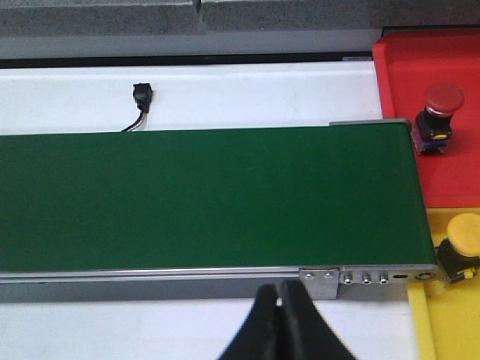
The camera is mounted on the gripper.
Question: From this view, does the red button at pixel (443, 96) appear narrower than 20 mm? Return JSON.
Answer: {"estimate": false}

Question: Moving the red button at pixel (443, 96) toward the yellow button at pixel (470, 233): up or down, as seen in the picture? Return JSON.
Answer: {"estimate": "down"}

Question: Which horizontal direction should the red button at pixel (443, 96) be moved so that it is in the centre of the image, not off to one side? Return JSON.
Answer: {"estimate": "left"}

